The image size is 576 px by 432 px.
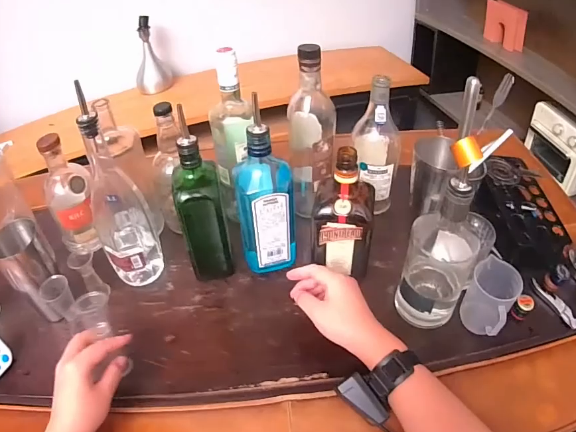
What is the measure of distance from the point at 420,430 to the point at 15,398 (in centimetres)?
56.9

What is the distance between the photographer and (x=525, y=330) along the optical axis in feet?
1.733

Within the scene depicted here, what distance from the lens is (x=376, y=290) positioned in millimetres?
601

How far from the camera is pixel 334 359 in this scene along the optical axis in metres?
0.515

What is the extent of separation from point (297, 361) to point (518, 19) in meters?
1.556

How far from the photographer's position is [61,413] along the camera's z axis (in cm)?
35.5

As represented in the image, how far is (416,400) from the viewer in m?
0.395

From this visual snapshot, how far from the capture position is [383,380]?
428 mm

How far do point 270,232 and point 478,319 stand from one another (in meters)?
0.333

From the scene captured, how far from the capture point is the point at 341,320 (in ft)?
1.538

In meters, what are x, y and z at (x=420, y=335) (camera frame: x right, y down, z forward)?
(0.189, 0.165, 0.538)

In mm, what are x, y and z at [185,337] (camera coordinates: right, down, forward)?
(-146, 171, 550)

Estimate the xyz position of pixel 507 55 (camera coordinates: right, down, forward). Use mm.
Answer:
(885, -662, 1387)

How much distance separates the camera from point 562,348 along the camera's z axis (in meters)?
0.494

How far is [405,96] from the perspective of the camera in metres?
1.662
